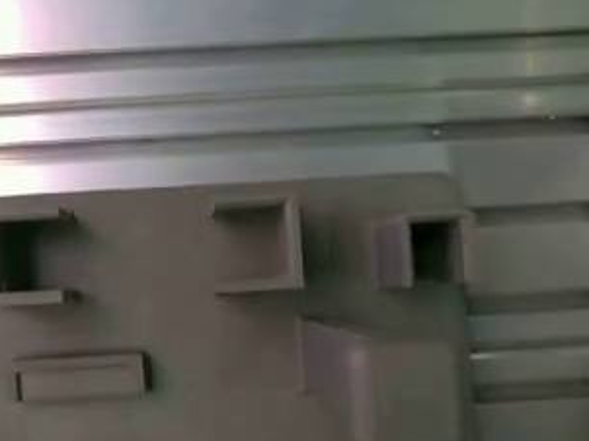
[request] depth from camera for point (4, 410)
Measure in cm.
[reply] approx. 31.7 cm
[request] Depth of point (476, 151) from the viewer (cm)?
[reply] approx. 36.5 cm
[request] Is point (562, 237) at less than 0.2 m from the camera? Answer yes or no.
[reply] no
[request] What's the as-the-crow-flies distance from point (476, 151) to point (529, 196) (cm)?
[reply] approx. 3.1 cm
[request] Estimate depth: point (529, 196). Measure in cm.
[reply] approx. 36.7 cm
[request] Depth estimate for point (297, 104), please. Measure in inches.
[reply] approx. 13.9 in
